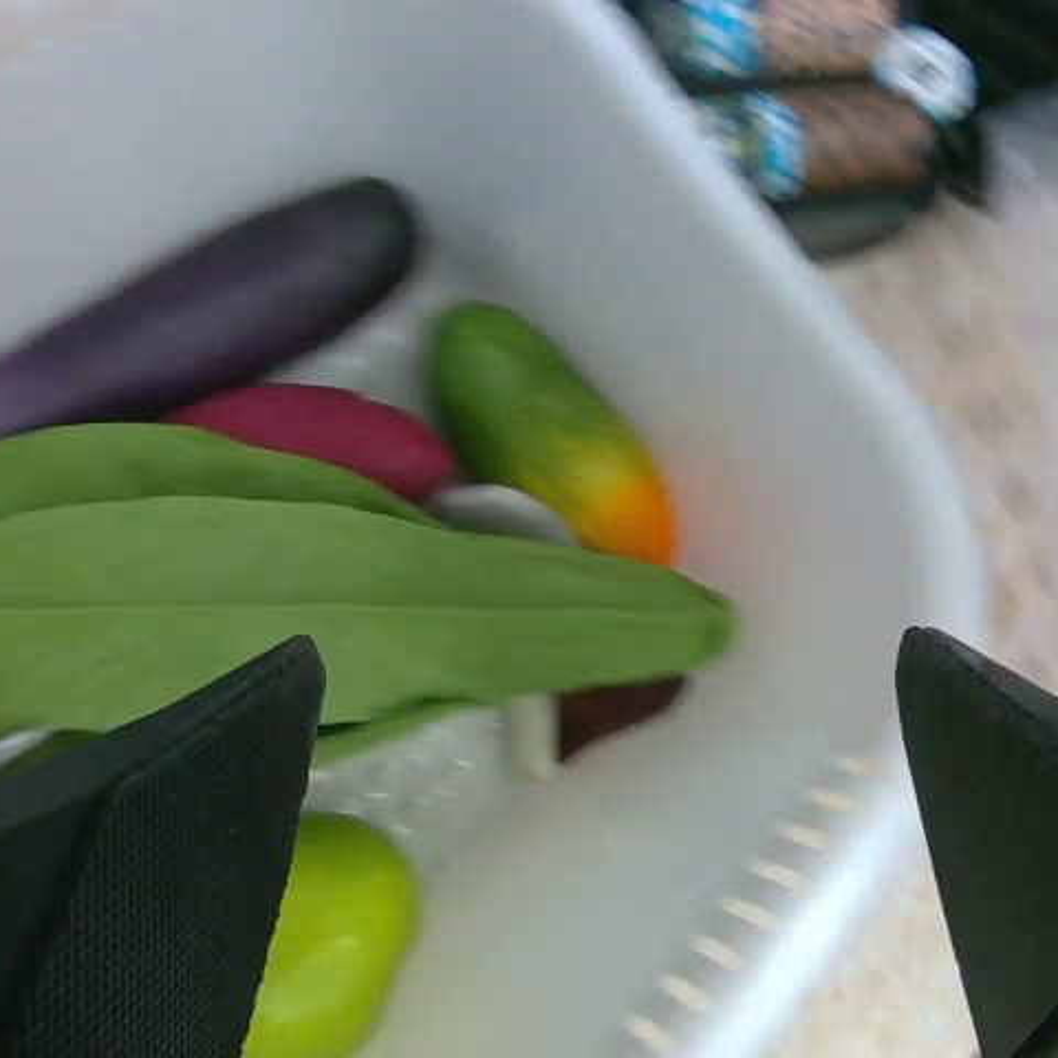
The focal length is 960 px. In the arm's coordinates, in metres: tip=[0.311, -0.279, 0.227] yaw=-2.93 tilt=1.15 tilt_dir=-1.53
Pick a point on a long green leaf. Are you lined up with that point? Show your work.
Long green leaf: pixel (58, 618)
Going straight down, the gripper lands at: (445, 710)
Offset right in the picture: about -0.103 m
Offset up in the picture: about 0.020 m
Picture right, in the arm's axes = (cos(yaw), sin(yaw)) = (cos(-2.93), sin(-2.93)) = (-0.978, -0.210)
Picture up, in the arm's axes = (-sin(yaw), cos(yaw)) = (0.210, -0.978)
Move = offset right * picture right + offset up * picture up = -0.103 * (-0.978, -0.210) + 0.020 * (0.210, -0.978) = (0.105, 0.002) m
New position = tip + move = (0.311, -0.279) + (0.105, 0.002) = (0.416, -0.277) m
Length of the move = sqrt(0.105^2 + 0.002^2) = 0.105 m
Lined up (within 0.02 m)? 0.105 >= 0.02, so no
